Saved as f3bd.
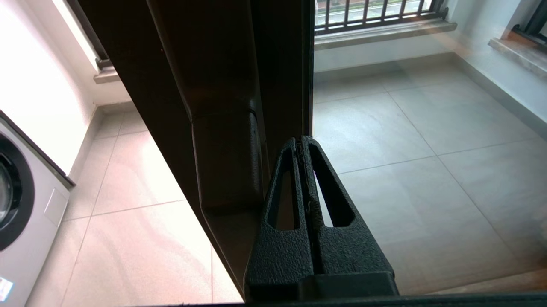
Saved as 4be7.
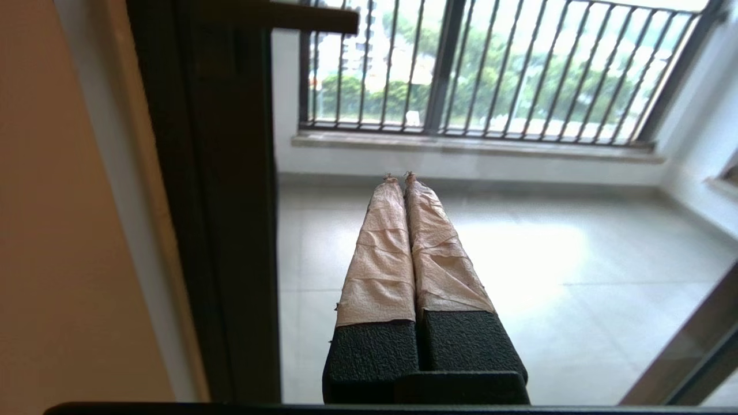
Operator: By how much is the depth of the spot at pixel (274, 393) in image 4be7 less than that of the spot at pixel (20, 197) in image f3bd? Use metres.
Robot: 0.45 m.
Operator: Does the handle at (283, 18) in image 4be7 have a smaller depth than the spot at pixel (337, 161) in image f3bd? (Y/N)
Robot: Y.
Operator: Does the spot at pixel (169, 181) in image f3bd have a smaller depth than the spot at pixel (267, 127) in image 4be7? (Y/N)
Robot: N.
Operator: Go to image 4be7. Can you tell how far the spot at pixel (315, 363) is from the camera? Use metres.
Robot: About 1.21 m.
